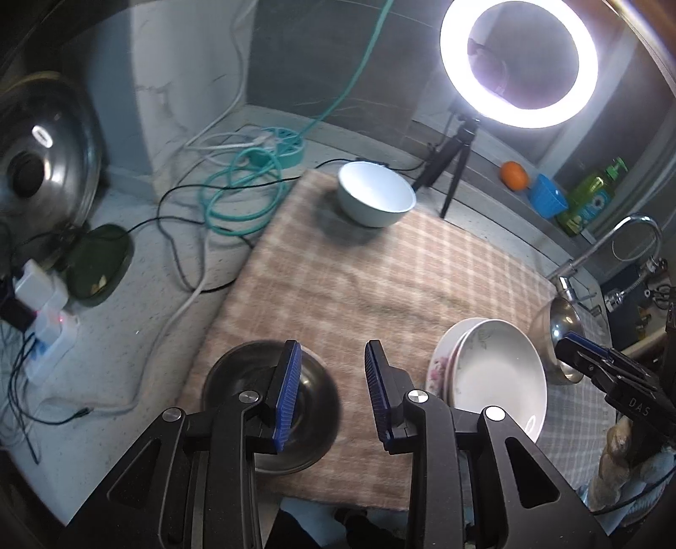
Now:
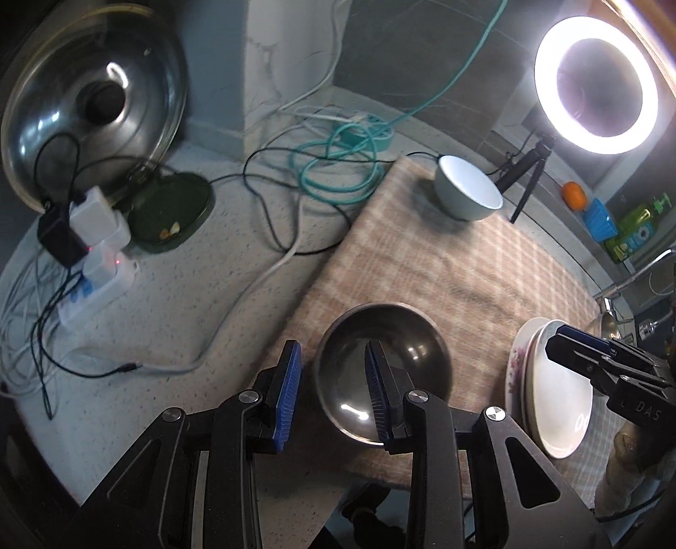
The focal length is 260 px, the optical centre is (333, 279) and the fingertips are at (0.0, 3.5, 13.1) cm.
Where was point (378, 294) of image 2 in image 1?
[277, 323]
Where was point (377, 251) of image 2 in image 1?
[275, 280]
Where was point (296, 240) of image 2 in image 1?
[203, 278]
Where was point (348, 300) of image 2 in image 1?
[247, 334]
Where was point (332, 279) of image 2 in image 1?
[229, 316]
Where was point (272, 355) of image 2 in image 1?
[185, 393]
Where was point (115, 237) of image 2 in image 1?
[54, 299]
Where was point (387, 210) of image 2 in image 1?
[285, 234]
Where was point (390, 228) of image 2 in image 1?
[289, 253]
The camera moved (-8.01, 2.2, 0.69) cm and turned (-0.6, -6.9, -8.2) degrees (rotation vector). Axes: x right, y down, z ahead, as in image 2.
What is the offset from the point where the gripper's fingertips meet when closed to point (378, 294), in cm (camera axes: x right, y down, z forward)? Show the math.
Match in image 1: (277, 323)
Lens distortion: small
With the camera's turn undone = (277, 323) rotated by (0.6, 6.9, 8.2) degrees = (304, 313)
Parallax in x = 304 - 378 = -74 px
Pixels from centre = 304 - 333 = -29 px
Depth = (focal length * move right - pixels from centre * move ahead) / parallax = (260 * (-8.01) - (-29) * 0.69) / (-74) = (-2082.6 - (-20.01)) / (-74) = -2062.59 / (-74) = 27.9 cm
Right of the camera = (x - centre x) * depth / focal length = (378 - 333) * 27.9 / 260 = 4.8 cm
Down from the camera = (y - centre y) * depth / focal length = (294 - 279) * 27.9 / 260 = 1.6 cm
Offset = (right, down, depth) - fingertips = (4.8, 1.6, 27.9) - (0.0, 3.5, 13.1) = (4.8, -1.9, 14.8) cm
Between the fingers? no
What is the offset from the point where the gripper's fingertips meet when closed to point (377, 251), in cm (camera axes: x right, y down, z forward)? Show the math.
Match in image 1: (275, 280)
Lens distortion: small
With the camera's turn undone = (275, 280) rotated by (0.6, 6.9, 8.2) degrees = (308, 271)
Parallax in x = 308 - 377 = -69 px
Pixels from centre = 308 - 333 = -25 px
Depth = (focal length * move right - pixels from centre * move ahead) / parallax = (260 * (-8.01) - (-25) * 0.69) / (-69) = (-2082.6 - (-17.25)) / (-69) = -2065.35 / (-69) = 29.9 cm
Right of the camera = (x - centre x) * depth / focal length = (377 - 333) * 29.9 / 260 = 5.1 cm
Down from the camera = (y - centre y) * depth / focal length = (251 - 279) * 29.9 / 260 = -3.2 cm
Offset = (right, down, depth) - fingertips = (5.1, -3.2, 29.9) - (0.0, 3.5, 13.1) = (5.1, -6.7, 16.8) cm
Between the fingers? no
